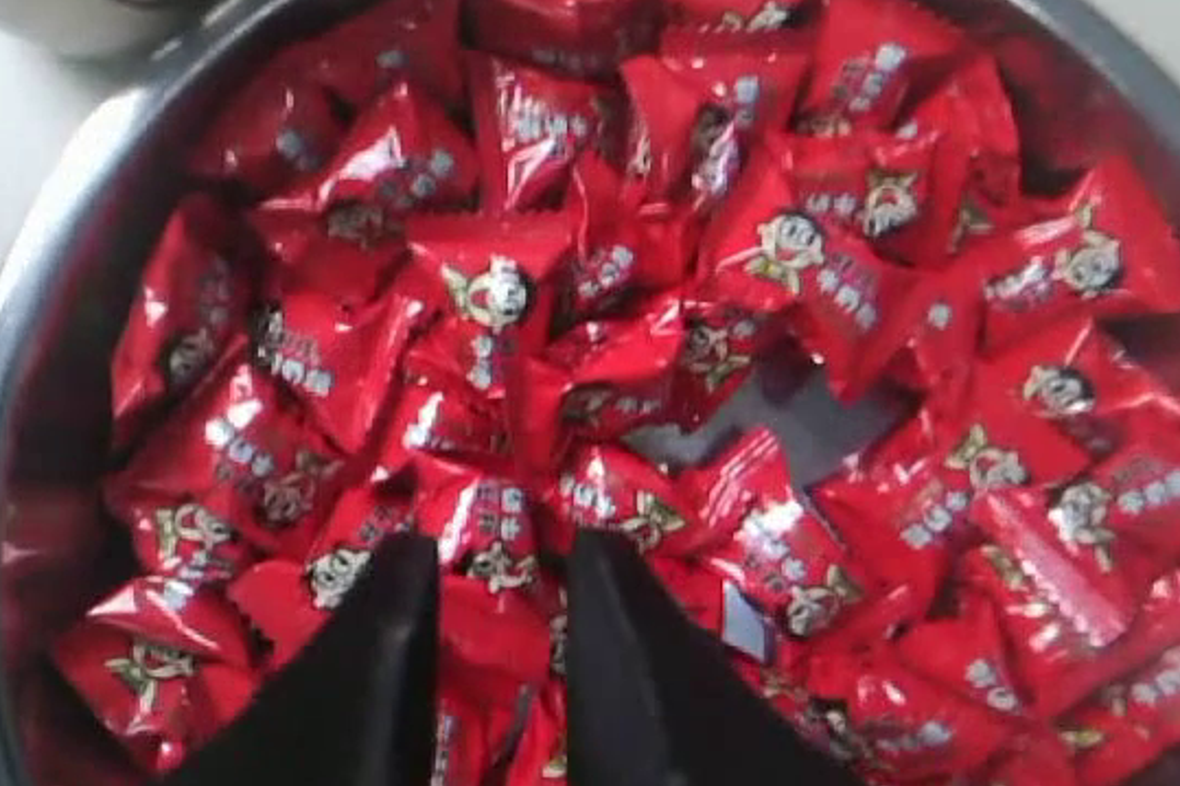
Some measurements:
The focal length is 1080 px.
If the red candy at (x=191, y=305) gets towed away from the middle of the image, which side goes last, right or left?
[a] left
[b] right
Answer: [b]
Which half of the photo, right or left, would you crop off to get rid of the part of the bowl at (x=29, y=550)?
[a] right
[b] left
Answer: [b]
